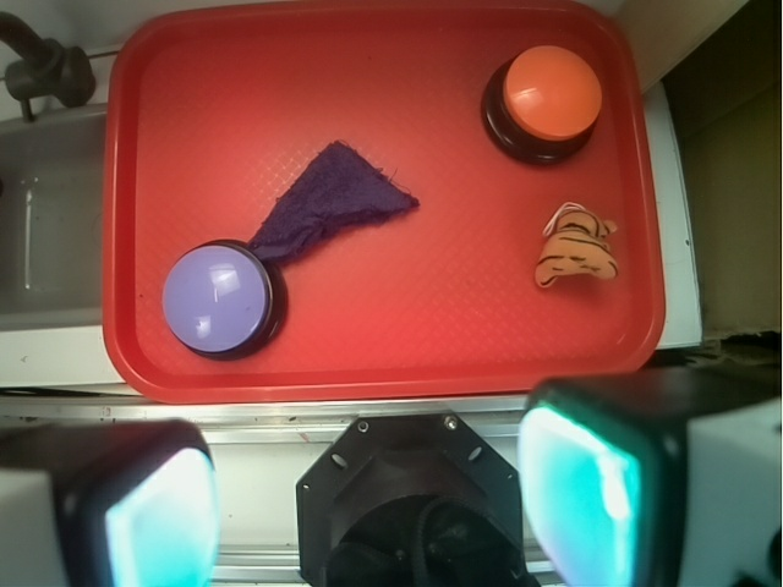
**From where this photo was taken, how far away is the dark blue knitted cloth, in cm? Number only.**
28.1

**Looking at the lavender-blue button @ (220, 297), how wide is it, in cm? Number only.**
7.3

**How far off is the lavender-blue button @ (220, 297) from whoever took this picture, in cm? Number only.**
26.8

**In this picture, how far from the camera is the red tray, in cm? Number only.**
29.8

